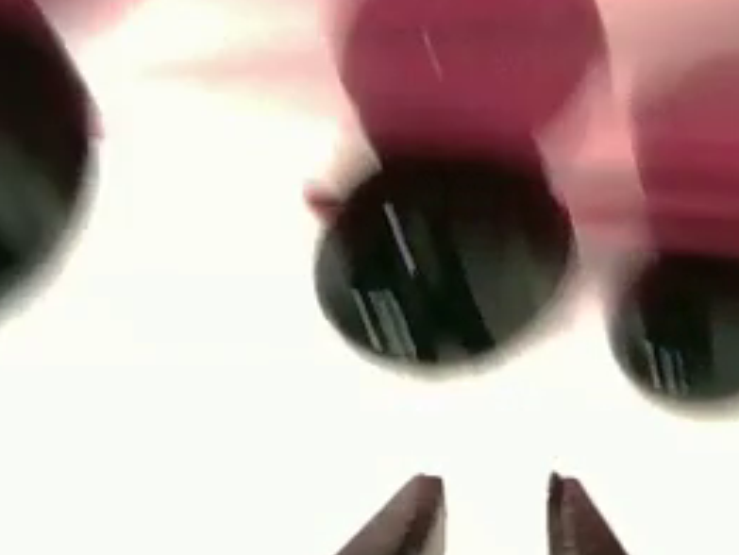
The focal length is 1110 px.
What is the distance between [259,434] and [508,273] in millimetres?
187

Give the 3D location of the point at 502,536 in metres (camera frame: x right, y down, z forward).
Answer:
(0.029, 0.057, 0.238)

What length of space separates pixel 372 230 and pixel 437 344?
0.015m

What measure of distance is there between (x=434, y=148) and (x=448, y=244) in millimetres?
11

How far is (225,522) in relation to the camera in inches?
12.33

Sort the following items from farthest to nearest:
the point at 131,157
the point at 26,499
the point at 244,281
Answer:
the point at 26,499, the point at 131,157, the point at 244,281

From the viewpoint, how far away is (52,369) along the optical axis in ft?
1.294

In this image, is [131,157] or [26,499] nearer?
[131,157]

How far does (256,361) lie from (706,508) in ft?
0.476

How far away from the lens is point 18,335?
1.359 ft

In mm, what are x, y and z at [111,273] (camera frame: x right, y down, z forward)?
(-80, 0, 370)

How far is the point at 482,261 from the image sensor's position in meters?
0.129

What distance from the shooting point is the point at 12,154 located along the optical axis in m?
0.084

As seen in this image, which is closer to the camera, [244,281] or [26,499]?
[244,281]

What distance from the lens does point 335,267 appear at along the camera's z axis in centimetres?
13.2

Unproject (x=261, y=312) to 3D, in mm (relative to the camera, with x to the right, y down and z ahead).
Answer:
(-28, 10, 310)

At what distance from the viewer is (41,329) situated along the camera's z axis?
1.319 feet

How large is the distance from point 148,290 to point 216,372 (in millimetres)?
45

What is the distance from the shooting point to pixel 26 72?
87 millimetres

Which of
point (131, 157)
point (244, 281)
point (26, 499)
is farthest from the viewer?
point (26, 499)

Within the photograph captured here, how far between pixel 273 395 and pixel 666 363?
0.154 metres

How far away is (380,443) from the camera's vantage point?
270 mm
